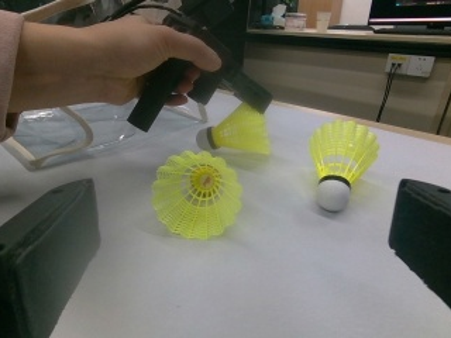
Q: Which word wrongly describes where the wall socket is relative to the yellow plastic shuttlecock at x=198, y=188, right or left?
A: left
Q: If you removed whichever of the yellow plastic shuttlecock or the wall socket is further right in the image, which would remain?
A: the yellow plastic shuttlecock
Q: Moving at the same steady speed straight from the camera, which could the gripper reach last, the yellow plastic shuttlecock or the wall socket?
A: the wall socket
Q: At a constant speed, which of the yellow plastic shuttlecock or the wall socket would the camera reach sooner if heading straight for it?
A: the yellow plastic shuttlecock
